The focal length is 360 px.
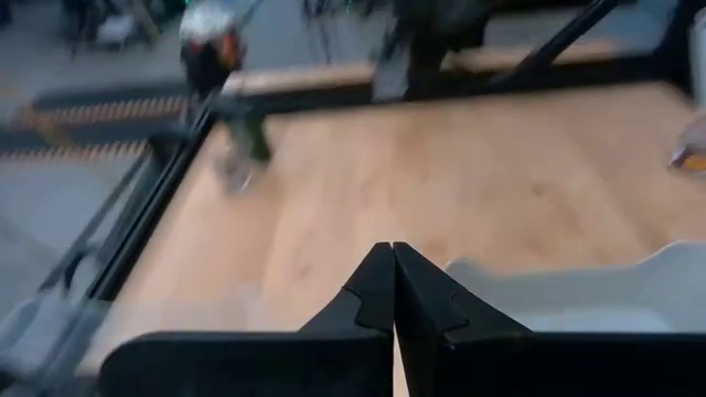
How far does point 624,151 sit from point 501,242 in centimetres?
22.9

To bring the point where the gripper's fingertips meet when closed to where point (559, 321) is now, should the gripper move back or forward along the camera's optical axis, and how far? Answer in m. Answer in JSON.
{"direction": "forward", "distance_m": 0.189}

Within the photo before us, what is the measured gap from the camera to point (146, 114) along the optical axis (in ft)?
8.096

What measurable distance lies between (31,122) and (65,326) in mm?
3160

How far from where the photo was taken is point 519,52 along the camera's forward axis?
670 millimetres

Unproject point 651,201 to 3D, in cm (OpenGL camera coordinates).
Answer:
(32.0, 0.1, -38.3)

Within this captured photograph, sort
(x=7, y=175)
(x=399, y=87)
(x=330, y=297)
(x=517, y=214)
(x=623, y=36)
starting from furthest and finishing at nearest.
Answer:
(x=7, y=175) > (x=623, y=36) > (x=399, y=87) > (x=517, y=214) > (x=330, y=297)

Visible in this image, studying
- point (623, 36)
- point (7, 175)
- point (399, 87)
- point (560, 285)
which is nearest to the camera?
point (560, 285)

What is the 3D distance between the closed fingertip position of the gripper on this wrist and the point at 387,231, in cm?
28.7

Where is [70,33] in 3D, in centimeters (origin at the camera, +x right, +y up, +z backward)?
(-315.0, 185.6, -389.8)

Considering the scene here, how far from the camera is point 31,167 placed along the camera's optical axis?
7.079ft

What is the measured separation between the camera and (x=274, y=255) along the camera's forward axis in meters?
0.388

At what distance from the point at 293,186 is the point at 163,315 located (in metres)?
0.207

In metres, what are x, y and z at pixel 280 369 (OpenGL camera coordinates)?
(-0.007, -0.017, -0.035)

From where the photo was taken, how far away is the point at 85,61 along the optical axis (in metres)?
3.385

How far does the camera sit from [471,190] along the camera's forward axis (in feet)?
1.399

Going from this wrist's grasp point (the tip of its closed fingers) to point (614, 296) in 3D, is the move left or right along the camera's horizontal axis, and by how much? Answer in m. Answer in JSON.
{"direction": "right", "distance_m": 0.201}

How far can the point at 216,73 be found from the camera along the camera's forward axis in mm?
2380

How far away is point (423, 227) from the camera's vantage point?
39.2 cm

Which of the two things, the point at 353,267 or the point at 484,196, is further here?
the point at 484,196

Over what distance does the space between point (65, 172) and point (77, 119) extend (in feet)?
2.226

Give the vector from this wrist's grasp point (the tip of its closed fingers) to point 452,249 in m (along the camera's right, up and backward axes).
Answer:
(0.089, -0.030, -0.257)

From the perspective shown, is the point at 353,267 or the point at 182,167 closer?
the point at 353,267

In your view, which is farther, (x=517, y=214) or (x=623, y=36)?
(x=623, y=36)

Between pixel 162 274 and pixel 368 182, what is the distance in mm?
259

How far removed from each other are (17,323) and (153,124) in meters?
2.433

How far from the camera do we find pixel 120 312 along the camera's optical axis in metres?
0.354
